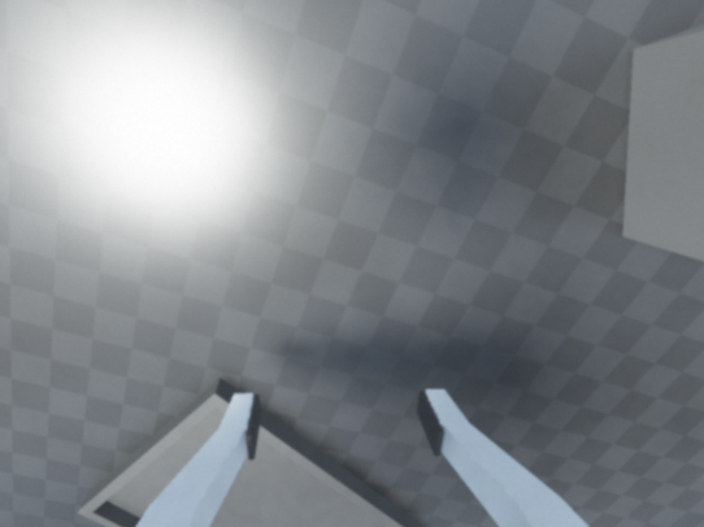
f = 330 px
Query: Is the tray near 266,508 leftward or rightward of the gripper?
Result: left
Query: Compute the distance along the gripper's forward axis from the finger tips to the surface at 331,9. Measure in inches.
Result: about 1.5in
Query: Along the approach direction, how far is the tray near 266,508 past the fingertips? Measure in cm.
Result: about 3.6cm
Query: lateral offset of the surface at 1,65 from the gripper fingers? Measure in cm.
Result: left by 11.4cm
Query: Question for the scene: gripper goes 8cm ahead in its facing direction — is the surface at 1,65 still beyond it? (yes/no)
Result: no
